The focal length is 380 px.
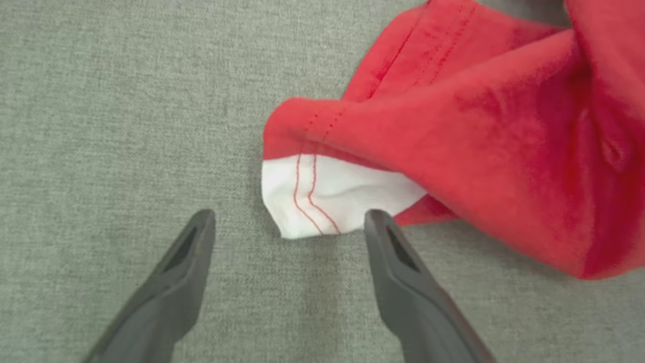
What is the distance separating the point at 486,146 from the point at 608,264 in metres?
0.061

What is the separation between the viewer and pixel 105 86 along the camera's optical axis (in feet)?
0.397

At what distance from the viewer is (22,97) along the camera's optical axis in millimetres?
112

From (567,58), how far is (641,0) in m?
0.032

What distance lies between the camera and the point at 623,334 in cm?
15.2

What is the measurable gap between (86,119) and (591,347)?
19.6cm

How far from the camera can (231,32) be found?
0.468ft

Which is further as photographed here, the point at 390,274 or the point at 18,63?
the point at 18,63

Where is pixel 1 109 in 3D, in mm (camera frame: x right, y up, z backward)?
(-102, 23, -109)

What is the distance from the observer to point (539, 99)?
12.8 centimetres

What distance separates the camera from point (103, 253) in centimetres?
10.6

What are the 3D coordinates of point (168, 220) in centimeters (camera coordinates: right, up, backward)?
(-4.8, -1.2, -11.3)

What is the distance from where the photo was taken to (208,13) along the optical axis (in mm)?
143

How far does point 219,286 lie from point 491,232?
0.280 feet

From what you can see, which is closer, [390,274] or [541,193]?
[390,274]

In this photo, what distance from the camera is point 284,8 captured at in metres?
0.155

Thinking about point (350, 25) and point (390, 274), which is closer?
point (390, 274)

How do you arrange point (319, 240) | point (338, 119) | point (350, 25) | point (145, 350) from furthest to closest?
point (350, 25), point (319, 240), point (338, 119), point (145, 350)

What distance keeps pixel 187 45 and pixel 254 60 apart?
0.082ft

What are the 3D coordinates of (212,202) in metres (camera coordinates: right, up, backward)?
(-0.035, -0.007, -0.118)

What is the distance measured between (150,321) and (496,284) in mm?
117

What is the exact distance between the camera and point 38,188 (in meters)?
0.105

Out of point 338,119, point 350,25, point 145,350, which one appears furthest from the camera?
point 350,25
